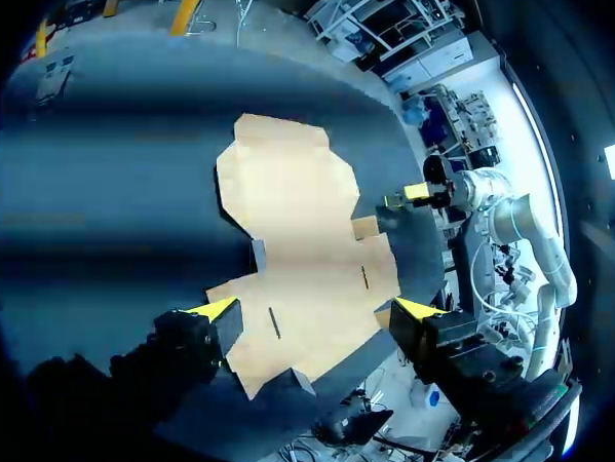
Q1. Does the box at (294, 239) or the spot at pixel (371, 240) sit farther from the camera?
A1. spot at pixel (371, 240)

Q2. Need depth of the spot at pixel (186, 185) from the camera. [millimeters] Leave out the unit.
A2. 215

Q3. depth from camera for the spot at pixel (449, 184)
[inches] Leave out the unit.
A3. 13.8

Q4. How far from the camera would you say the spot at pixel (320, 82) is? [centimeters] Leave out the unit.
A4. 42.6

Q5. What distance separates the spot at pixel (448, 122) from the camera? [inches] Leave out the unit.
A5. 126.4

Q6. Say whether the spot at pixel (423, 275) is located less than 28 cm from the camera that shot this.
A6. No

